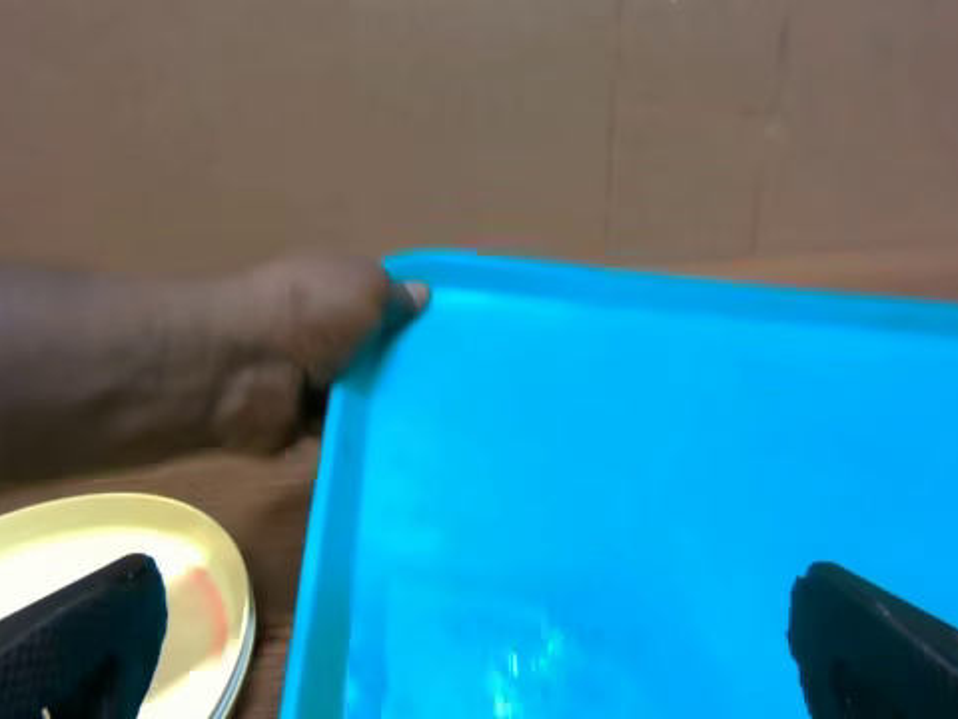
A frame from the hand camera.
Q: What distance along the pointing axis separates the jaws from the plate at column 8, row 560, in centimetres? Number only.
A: 15.8
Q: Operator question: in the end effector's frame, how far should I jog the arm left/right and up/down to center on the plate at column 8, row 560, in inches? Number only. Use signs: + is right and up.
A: [-8.7, -5.7]
